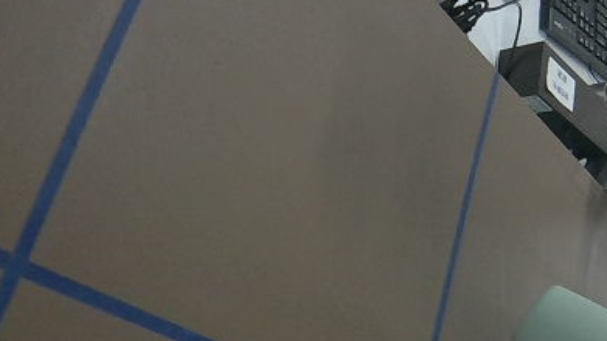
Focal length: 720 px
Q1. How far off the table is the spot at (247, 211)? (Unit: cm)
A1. 0.0 centimeters

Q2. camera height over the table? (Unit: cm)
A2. 42.2 centimeters

